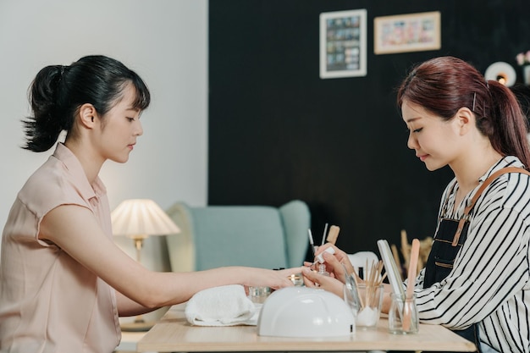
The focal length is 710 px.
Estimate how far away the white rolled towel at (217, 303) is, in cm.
160.2
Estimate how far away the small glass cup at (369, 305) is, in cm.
156.6
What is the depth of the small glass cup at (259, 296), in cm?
197.9
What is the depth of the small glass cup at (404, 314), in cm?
148.5
